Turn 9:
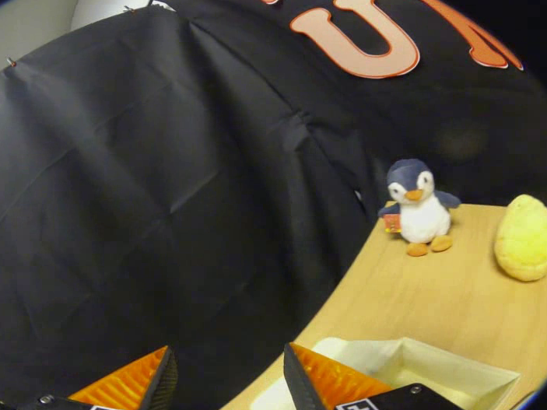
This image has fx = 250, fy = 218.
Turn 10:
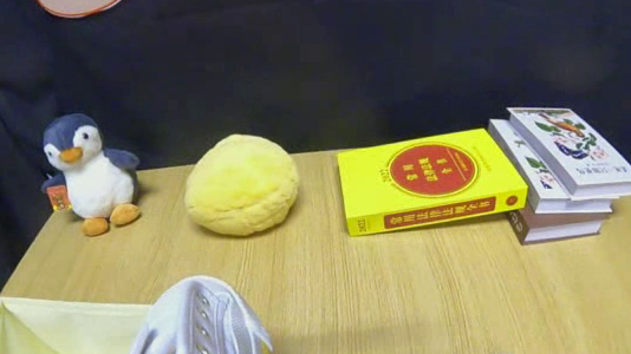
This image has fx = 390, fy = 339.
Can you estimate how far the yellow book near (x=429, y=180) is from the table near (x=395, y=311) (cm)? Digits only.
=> 22.0
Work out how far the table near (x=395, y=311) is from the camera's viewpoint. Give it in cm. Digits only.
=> 42.0
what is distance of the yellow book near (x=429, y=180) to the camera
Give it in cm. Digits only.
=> 54.6
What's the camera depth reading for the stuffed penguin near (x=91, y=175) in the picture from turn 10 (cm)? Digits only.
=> 54.3
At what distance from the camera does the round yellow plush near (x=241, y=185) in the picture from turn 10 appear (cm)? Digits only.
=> 49.6
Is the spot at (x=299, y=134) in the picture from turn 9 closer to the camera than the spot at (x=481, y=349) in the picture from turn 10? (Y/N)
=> N
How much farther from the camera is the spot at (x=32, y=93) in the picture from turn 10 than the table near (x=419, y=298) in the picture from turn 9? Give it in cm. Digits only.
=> 31.2
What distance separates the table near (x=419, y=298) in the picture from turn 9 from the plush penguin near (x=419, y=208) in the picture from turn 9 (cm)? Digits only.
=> 20.6
